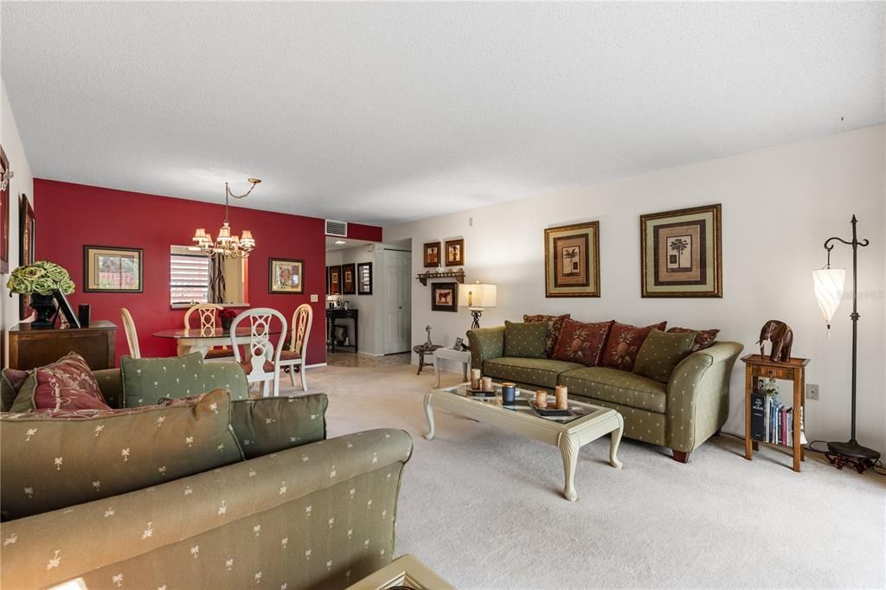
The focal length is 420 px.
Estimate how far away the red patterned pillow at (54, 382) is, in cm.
144.1
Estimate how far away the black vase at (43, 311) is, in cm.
261.7
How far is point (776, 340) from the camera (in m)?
2.939
